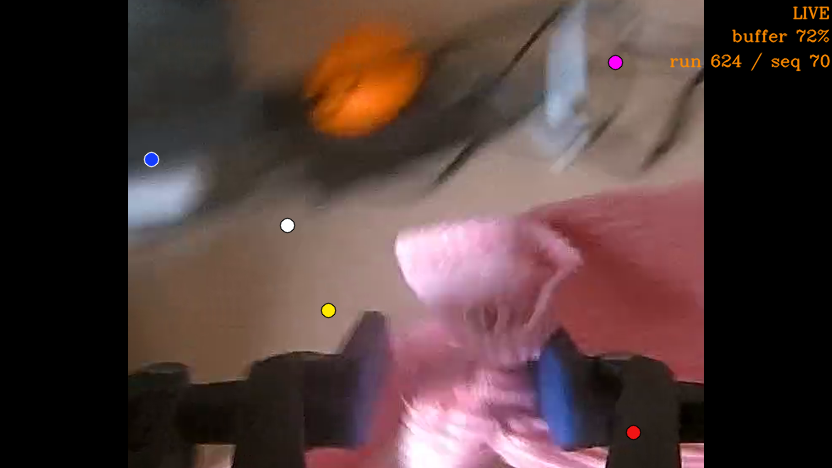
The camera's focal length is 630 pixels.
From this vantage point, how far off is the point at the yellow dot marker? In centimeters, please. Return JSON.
{"answer_cm": 30}
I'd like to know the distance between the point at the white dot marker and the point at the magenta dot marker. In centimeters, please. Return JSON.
{"answer_cm": 26}
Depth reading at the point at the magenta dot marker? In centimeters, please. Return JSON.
{"answer_cm": 42}
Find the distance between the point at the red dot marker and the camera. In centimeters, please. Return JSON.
{"answer_cm": 8}
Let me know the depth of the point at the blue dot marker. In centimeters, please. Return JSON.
{"answer_cm": 24}
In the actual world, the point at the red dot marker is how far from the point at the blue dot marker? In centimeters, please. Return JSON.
{"answer_cm": 22}
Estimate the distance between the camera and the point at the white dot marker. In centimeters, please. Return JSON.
{"answer_cm": 34}
